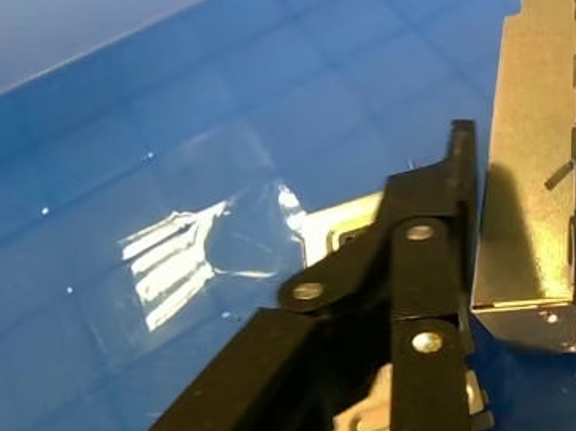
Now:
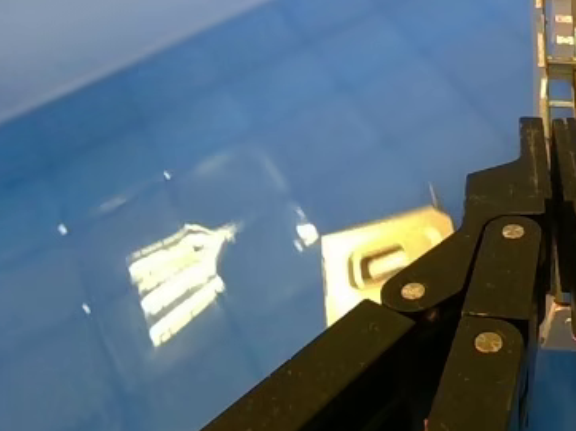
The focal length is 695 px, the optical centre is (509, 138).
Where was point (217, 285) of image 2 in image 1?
[206, 271]
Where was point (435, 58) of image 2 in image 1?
[423, 33]
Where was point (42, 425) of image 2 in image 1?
[25, 405]
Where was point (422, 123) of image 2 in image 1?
[410, 98]
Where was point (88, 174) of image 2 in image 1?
[72, 153]
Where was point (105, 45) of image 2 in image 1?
[89, 24]
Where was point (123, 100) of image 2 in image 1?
[107, 80]
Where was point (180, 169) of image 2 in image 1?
[164, 147]
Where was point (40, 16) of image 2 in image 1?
out of view
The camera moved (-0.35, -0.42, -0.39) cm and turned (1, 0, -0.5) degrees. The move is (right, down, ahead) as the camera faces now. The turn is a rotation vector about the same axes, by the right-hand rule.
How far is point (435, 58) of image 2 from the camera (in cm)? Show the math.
Same point in image 1: (423, 33)
Lens distortion: small
With the camera's turn undone = (423, 33) rotated by (-1, 0, 0.5) degrees = (424, 45)
Shift in y = 45 - 58 = -13 px
Pixels from centre = 45 - 138 = -93 px
Depth = (focal length × move down - pixels from centre × move ahead) / shift = (695 × (-0.42) - (-93) × (-0.39)) / (-13) = (-291.9 - 36.27) / (-13) = -328.17 / (-13) = 25.2 cm
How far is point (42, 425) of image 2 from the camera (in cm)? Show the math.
Same point in image 1: (25, 405)
Lens distortion: too large to triangulate
Estimated depth ≈ 18.4 cm
